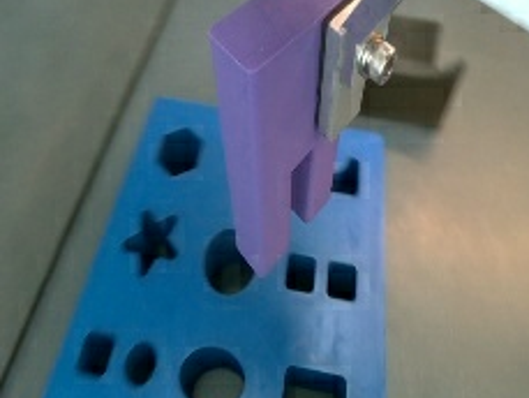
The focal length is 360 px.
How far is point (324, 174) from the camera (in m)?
0.187
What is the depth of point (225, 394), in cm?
28.5
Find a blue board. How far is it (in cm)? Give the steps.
Pixel: (174, 345)
Opposite edges: (91, 278), (384, 278)
Apparent size = 384 − 91 = 293 px
Physical size ≈ 22.7 cm
Depth = focal length × physical size / apparent size = 360 × 22.7 / 293 = 27.9 cm
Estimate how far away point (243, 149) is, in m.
0.132
